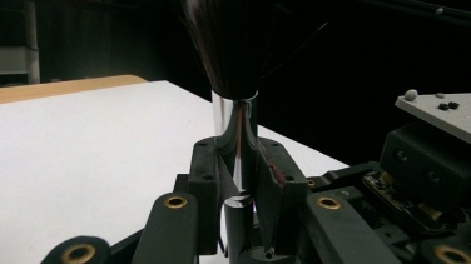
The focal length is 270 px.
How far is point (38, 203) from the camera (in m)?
0.244
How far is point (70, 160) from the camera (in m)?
0.307
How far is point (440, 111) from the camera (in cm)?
14.2
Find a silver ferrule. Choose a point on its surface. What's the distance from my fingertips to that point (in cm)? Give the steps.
Where the fingertips would meet: pixel (232, 165), depth ≈ 11.4 cm
Silver ferrule: pixel (236, 115), depth ≈ 8.3 cm
Forward = object depth - fingertip depth = 8.3 - 11.4 = -3.1 cm
Right of the fingertips ≈ -0.2 cm
Down from the fingertips ≈ -1.7 cm
Distance = √(forward² + right² + down²) = √((-3.1)² + (-0.2)² + (-1.7)²) = 3.5 cm
